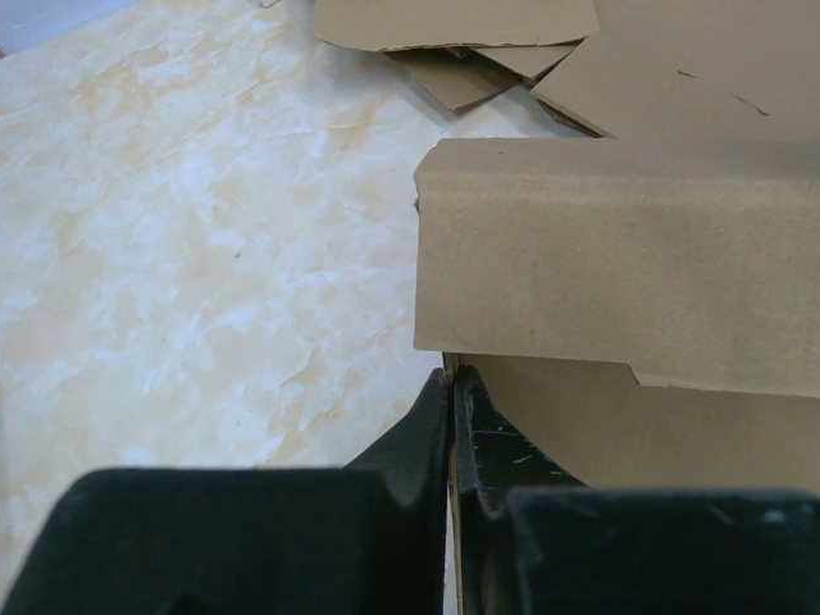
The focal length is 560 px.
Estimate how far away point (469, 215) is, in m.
0.096
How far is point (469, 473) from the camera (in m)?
0.081
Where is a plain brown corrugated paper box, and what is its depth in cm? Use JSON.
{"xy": [761, 269], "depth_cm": 9.2}
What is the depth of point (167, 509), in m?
0.032
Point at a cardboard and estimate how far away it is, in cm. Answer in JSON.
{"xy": [358, 24], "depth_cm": 35.5}
